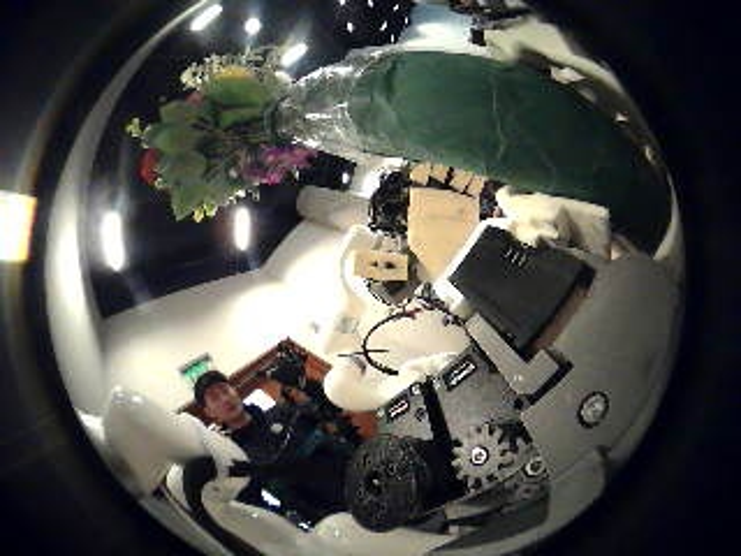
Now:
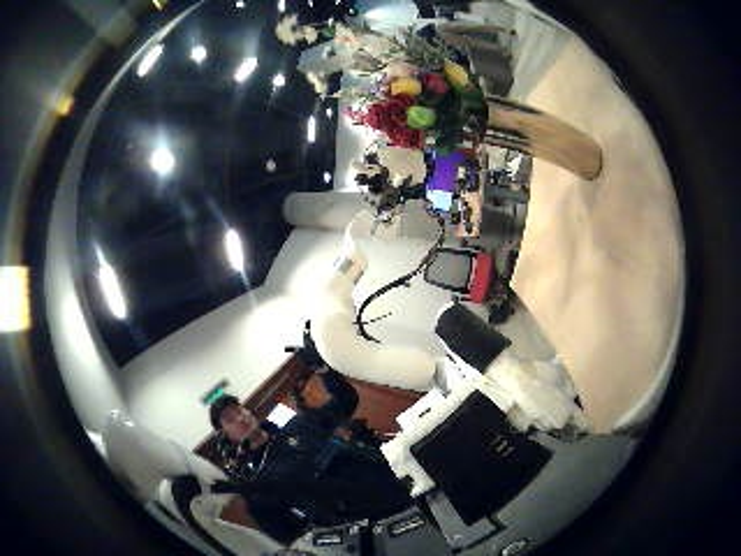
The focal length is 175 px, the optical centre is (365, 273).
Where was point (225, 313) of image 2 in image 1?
[219, 289]
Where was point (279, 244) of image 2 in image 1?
[284, 232]
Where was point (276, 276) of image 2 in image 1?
[276, 263]
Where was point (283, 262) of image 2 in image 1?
[286, 251]
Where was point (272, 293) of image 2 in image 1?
[268, 278]
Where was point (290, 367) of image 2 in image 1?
[274, 355]
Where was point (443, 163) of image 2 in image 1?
hidden
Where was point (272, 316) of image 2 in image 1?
[265, 301]
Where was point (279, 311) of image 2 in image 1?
[271, 298]
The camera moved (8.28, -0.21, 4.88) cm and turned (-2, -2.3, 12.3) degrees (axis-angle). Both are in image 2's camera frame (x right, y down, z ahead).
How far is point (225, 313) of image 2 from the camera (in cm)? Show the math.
Match in image 1: (219, 289)
Lens distortion: too large to triangulate
Depth by eye ≈ 179.3 cm
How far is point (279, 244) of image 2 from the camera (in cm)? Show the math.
Match in image 1: (284, 232)
Lens distortion: small
With the camera's turn undone = (284, 232) rotated by (2, 2.3, -12.3) degrees = (284, 244)
Parallax in x = 284 - 279 = 5 px, too small to triangulate
Depth by eye ≈ 317.1 cm
